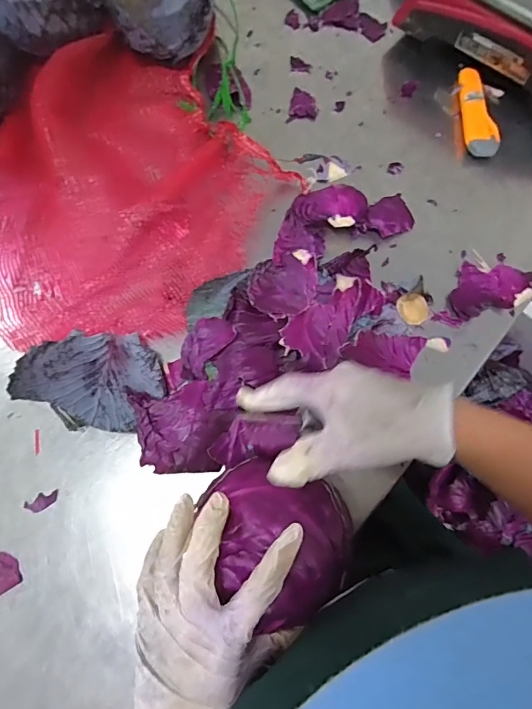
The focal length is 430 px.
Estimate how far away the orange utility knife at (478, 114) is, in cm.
55.5
